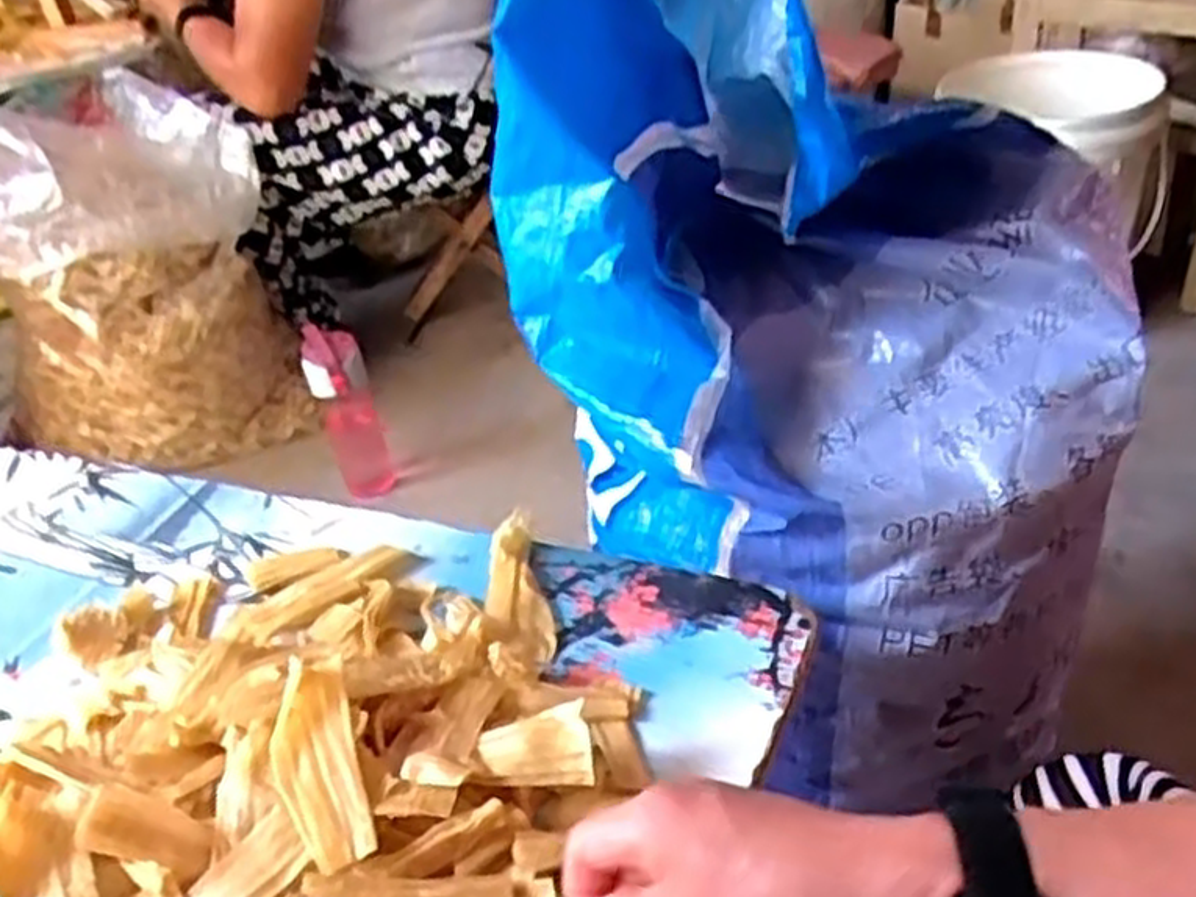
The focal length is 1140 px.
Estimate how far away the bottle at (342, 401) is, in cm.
147.5
